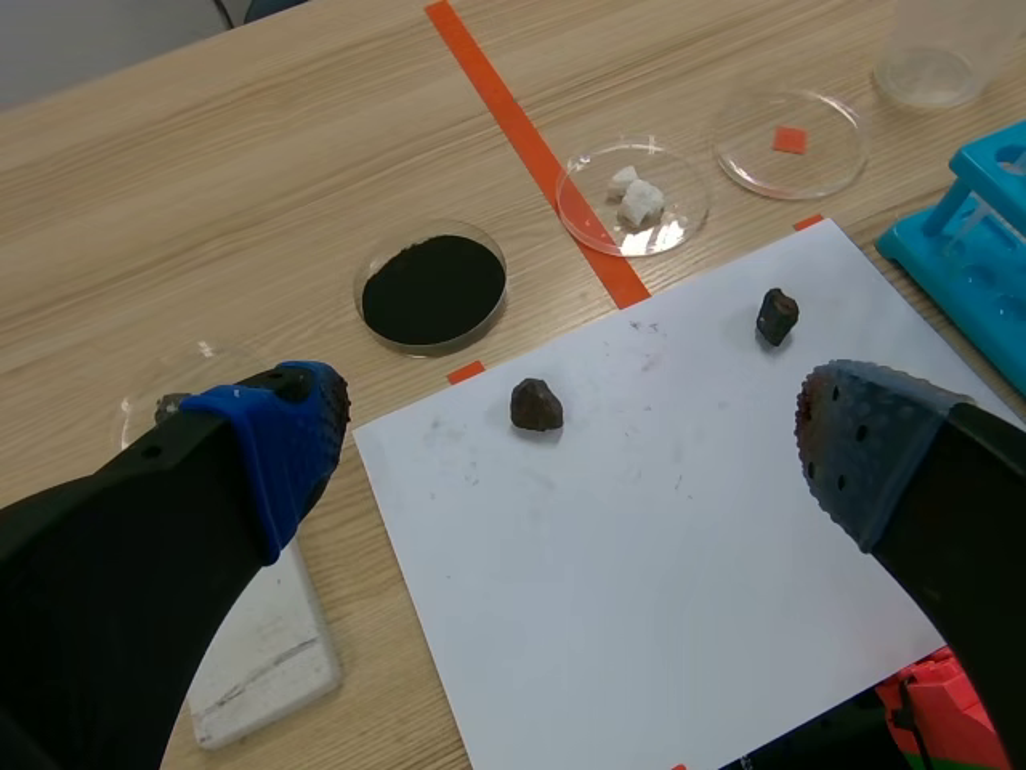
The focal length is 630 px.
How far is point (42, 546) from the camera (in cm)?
5.9
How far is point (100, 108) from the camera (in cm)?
47.8
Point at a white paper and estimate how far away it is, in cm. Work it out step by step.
Location: (642, 562)
Opposite edges: (622, 312), (805, 721)
Apparent size = sqrt((805 - 622)^2 + (721 - 312)^2) = 448 px
True size ≈ 21.0 cm
Distance from the camera = focal length * true size / apparent size = 630 * 21.0 / 448 = 29.5 cm
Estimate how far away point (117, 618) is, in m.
0.07
